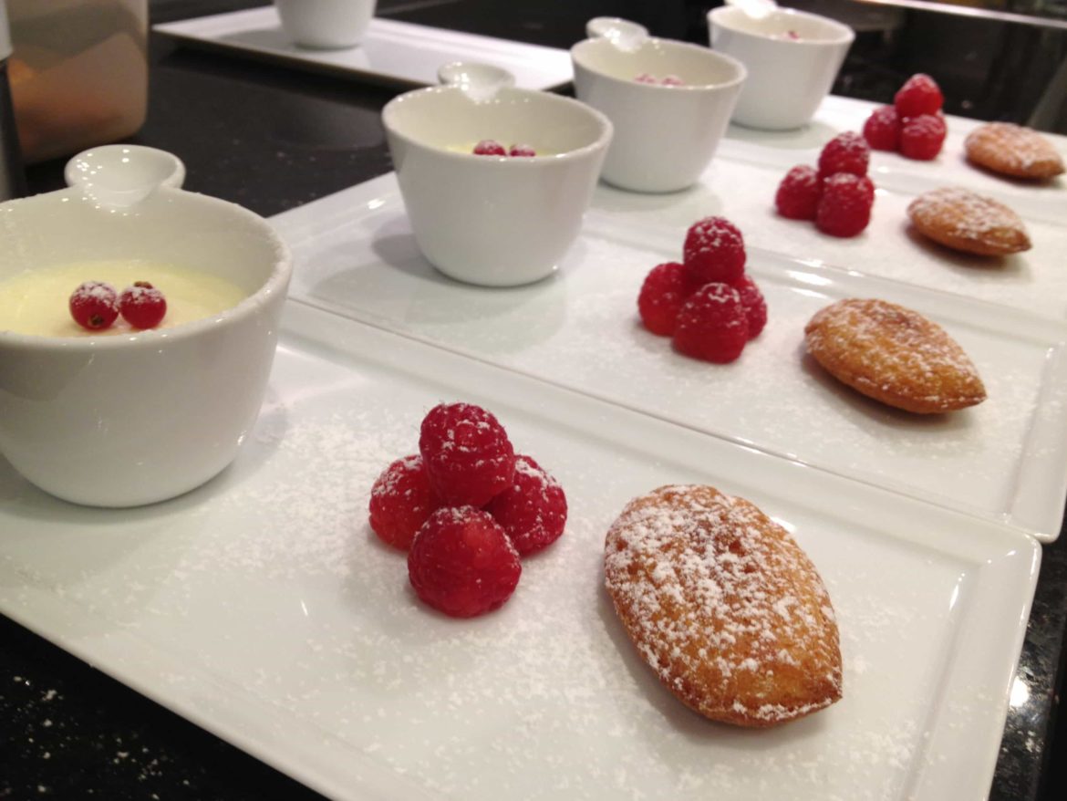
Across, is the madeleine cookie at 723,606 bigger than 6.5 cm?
Nope.

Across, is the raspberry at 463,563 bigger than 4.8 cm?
Nope.

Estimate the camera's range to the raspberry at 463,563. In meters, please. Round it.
0.30 m.

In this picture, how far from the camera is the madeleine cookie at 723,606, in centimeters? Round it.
30 cm.

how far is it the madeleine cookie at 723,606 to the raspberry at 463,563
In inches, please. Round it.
2 in.

